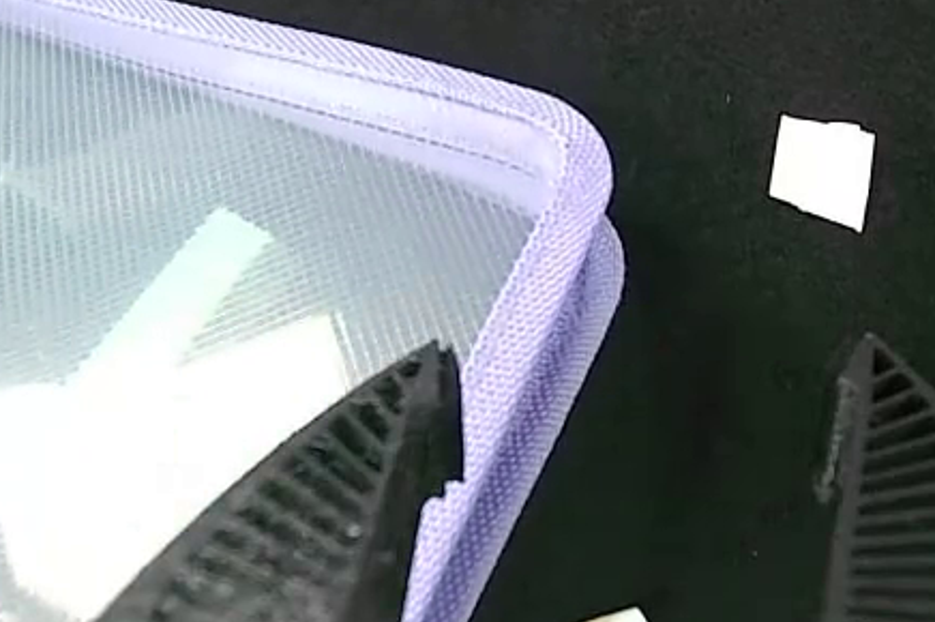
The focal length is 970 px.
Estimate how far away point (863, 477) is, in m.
0.103
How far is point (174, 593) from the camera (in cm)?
8.9
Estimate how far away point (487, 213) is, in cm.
19.6
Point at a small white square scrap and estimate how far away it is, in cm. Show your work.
Location: (820, 172)
Edge pixels: (772, 164), (870, 179)
Apparent size = √((870 − 772)² + (179 − 164)²) = 99 px
Real size ≈ 2.0 cm
Distance = focal length × real size ÷ apparent size = 970 × 2.0 ÷ 99 = 19.6 cm
